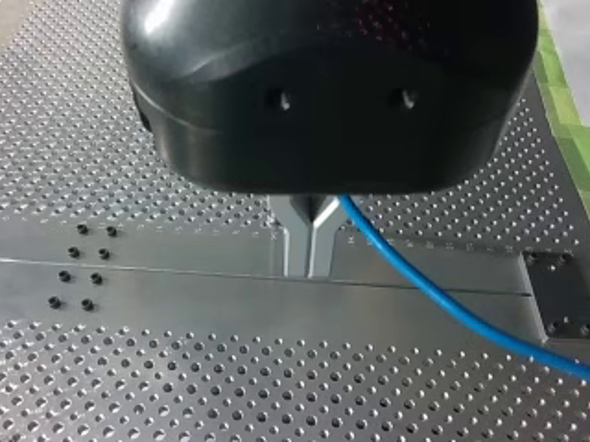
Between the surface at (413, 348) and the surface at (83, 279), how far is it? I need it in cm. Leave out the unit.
31.4
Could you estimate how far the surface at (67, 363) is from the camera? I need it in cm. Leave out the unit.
46.7
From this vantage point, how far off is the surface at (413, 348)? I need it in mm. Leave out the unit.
499
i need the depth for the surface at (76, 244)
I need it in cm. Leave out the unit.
55.5
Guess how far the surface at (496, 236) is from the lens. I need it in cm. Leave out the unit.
59.4
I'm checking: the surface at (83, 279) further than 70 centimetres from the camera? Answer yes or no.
no
